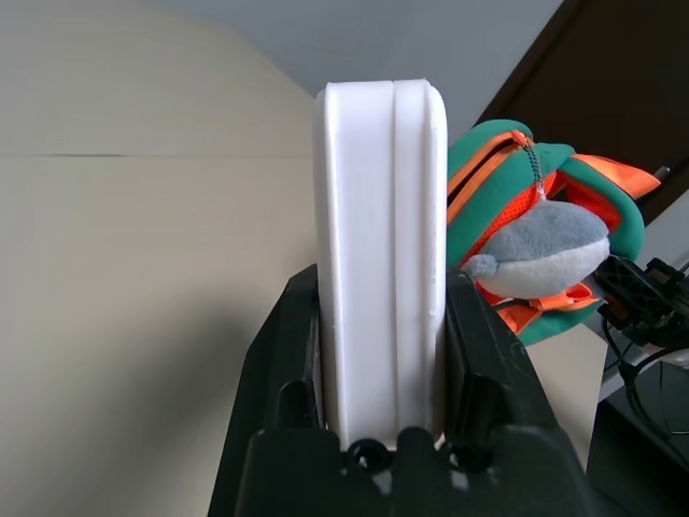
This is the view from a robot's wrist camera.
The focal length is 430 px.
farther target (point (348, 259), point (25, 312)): point (25, 312)
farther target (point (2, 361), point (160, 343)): point (160, 343)
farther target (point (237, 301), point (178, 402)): point (237, 301)
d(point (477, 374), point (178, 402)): 0.238m
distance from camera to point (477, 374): 0.078m
